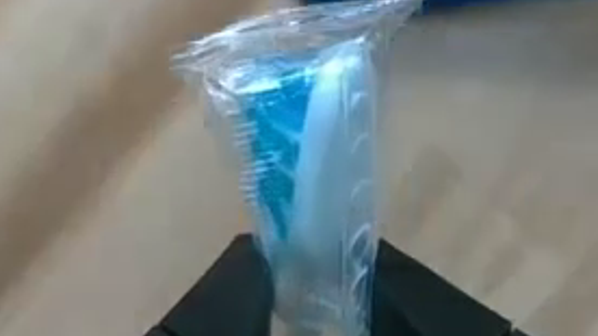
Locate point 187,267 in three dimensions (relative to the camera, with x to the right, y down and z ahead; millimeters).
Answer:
(-25, 22, 154)

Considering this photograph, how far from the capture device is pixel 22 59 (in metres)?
0.152

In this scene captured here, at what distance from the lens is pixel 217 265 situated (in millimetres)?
92

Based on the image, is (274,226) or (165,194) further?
(165,194)

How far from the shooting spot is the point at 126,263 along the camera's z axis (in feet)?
0.502

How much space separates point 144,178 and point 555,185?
0.295 feet

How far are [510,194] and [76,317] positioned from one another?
0.324 ft

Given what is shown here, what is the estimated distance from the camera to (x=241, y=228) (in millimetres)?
154

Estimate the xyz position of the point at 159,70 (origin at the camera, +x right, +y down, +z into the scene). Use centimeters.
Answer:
(-3.1, -2.2, 15.3)

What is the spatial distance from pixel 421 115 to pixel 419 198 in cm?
1.8

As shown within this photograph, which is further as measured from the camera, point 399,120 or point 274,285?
point 399,120

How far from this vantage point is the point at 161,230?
15.3 cm

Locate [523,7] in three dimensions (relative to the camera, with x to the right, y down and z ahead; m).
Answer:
(0.049, -0.035, 0.157)

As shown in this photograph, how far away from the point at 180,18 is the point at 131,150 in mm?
31

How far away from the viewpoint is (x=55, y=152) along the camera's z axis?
0.499 feet

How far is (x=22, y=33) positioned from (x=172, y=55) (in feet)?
0.112

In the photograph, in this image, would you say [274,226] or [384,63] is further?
[384,63]

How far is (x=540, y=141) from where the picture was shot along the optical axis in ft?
0.515

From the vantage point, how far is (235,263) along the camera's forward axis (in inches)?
3.60

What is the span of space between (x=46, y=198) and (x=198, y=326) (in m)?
0.092

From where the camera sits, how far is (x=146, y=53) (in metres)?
0.153
